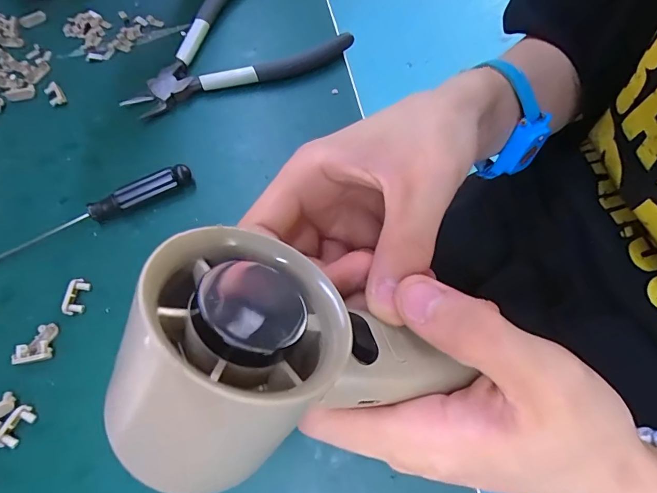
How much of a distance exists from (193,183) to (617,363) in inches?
12.66

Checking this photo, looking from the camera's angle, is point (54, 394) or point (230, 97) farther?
point (230, 97)

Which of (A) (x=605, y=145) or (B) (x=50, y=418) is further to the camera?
(A) (x=605, y=145)

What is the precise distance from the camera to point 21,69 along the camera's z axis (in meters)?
0.280

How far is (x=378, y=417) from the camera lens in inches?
5.35

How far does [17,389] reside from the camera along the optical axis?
0.206m

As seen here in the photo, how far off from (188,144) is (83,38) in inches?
5.08

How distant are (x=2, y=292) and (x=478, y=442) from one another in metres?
0.252

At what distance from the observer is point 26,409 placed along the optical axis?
20.2 centimetres

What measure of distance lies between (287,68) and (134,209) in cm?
13.3

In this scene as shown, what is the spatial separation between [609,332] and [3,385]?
15.07 inches

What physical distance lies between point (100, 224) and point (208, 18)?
0.167 m

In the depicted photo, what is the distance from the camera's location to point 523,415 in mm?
135

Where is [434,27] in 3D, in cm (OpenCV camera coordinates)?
(43.7, -90.8, 165.0)

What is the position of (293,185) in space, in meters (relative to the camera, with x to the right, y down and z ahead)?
(-0.015, -0.025, 0.166)

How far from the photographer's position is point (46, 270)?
0.230 metres

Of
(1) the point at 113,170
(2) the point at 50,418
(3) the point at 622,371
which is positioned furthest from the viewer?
(3) the point at 622,371

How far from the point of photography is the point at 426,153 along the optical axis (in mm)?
160

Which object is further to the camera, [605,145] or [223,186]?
[605,145]

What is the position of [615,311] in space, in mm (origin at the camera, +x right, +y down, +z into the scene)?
(210, 47, 303)

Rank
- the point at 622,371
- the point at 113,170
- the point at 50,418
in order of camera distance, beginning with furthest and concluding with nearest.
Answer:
the point at 622,371 → the point at 113,170 → the point at 50,418

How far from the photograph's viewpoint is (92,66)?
0.934ft

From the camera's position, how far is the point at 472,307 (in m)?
0.133
